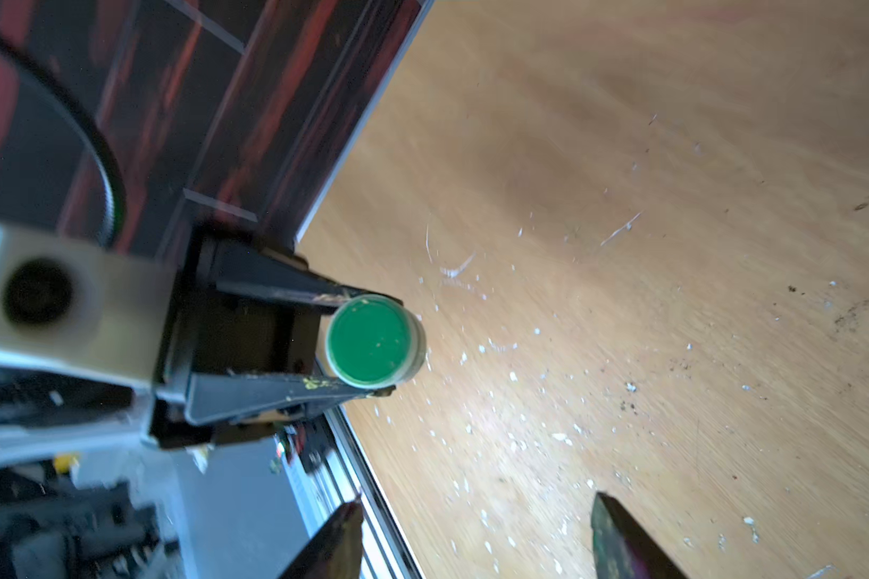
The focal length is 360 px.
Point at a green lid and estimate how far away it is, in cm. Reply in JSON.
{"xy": [368, 333], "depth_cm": 12.7}
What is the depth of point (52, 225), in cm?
51.2
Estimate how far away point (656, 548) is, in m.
0.075
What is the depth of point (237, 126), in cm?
56.4
